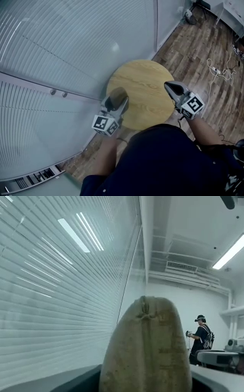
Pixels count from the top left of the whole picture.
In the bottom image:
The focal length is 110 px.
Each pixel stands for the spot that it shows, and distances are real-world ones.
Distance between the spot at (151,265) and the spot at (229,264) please 239.5 cm
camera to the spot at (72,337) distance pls 45.4 cm
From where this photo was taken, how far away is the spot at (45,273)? 30.8 cm
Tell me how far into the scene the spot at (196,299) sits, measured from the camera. 305.4 cm
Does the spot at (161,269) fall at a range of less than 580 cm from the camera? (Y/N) Y
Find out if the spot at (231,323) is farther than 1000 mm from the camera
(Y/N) Y
